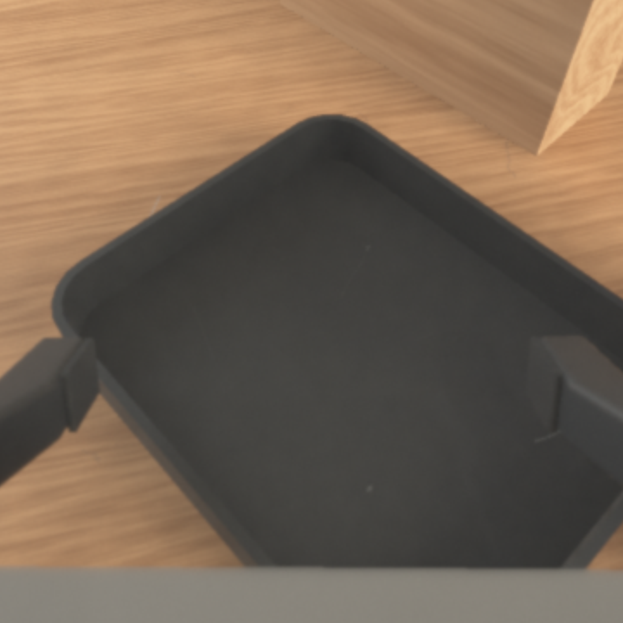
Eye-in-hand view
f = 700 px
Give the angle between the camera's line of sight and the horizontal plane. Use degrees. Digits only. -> 57
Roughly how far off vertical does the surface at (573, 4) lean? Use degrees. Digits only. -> 0
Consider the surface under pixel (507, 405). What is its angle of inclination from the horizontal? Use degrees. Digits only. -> 0
